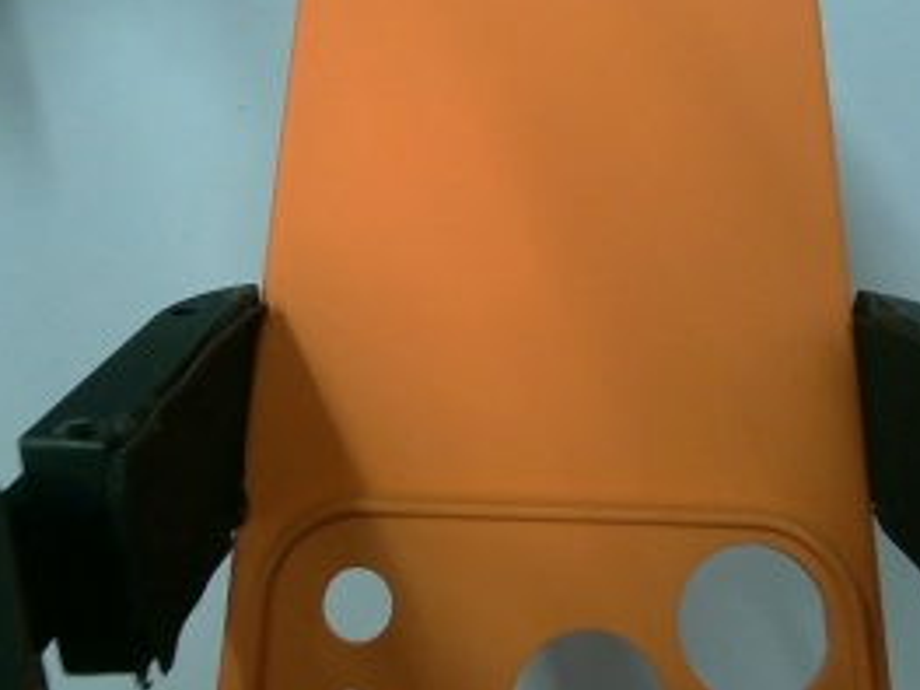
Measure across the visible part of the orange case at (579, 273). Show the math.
Physical size ~ 6.5 cm
Endpoints: (267, 273), (844, 273)
Size in pixels = 844 - 267 = 577 px
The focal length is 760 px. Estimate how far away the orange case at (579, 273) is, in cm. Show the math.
Distance = focal length * physical size / size in pixels = 760 * 6.5 / 577 = 8.6 cm
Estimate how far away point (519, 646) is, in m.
0.074
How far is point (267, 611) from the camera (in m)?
0.075
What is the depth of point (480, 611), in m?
0.075
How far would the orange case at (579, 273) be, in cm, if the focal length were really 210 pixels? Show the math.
Distance = focal length * physical size / size in pixels = 210 * 6.5 / 577 = 2.4 cm
